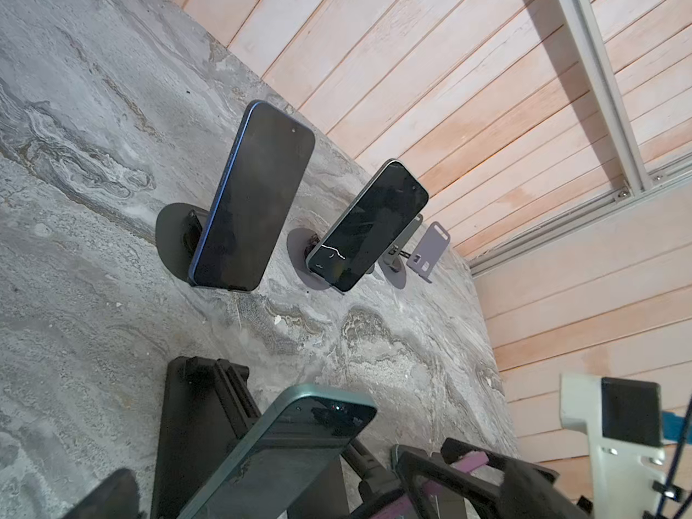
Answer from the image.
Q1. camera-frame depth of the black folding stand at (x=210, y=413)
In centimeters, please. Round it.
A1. 29

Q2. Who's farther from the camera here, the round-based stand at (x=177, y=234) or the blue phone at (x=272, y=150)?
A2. round-based stand

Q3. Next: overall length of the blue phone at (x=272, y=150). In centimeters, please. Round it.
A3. 14

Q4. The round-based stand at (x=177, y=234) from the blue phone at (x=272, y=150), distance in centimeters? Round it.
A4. 12

